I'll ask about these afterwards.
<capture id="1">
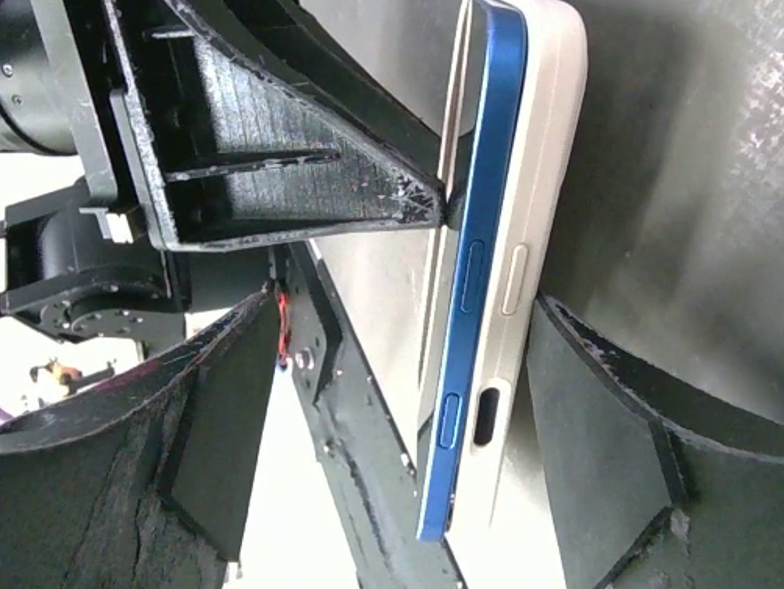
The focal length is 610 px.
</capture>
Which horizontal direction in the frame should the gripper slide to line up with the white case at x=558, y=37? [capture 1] right
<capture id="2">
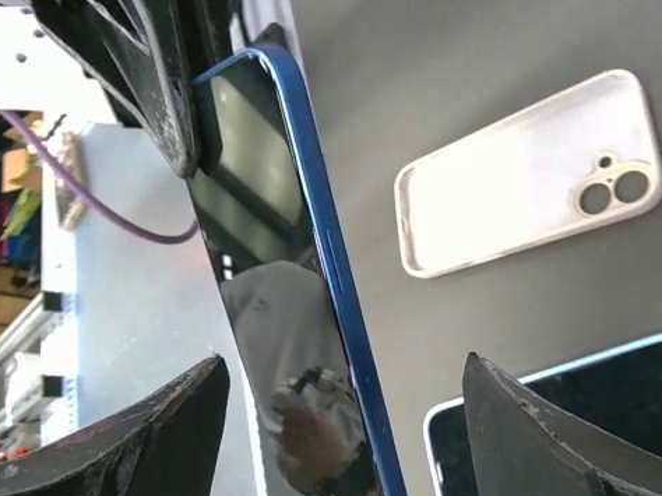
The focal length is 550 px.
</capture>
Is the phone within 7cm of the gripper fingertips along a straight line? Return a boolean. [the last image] true
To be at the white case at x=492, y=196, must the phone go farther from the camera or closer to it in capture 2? farther
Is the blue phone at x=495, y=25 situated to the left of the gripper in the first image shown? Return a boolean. false
